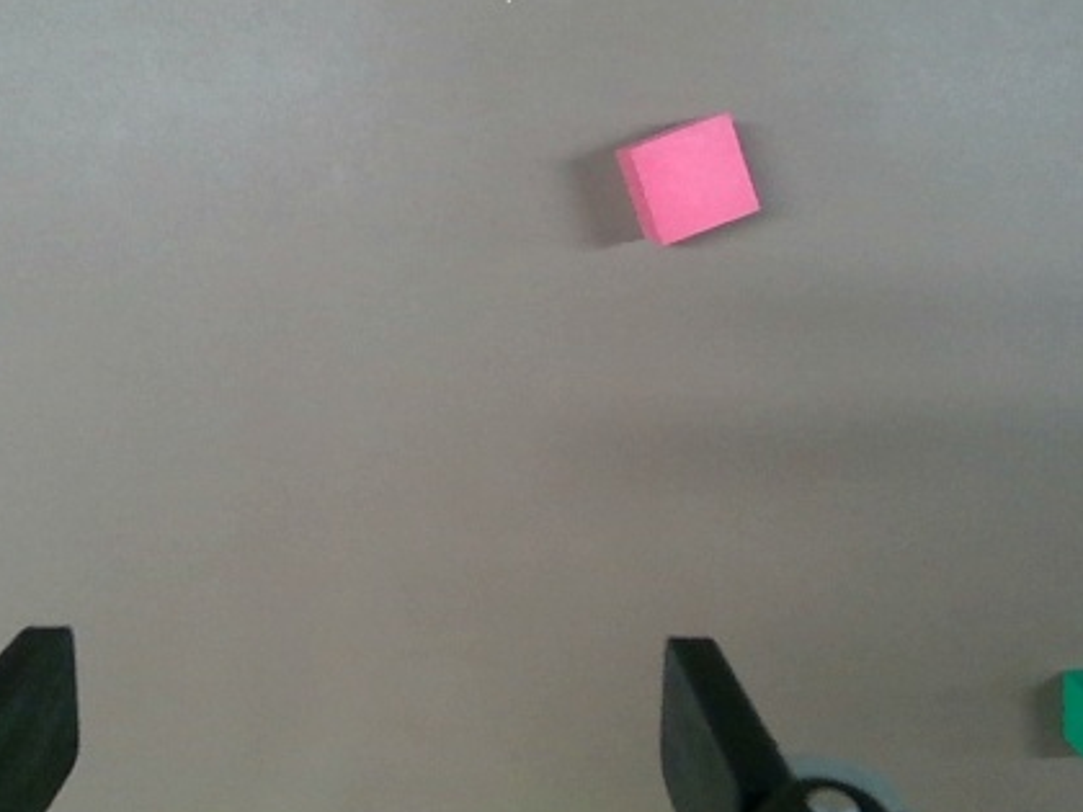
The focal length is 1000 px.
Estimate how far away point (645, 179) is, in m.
0.577
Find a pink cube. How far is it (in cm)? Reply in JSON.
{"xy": [687, 174], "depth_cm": 57.4}
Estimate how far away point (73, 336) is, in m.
0.663
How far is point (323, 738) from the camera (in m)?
0.696
